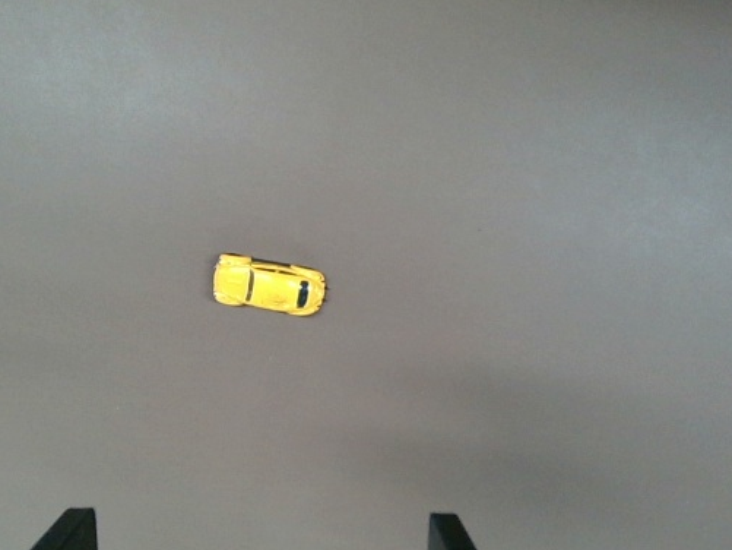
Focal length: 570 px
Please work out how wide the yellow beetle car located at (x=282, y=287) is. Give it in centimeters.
Roughly 4.3 centimeters.

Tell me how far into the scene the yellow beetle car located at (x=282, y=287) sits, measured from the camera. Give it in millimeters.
Estimated at 526 millimeters.

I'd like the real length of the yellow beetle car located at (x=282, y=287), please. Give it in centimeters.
10.7 centimeters or so.

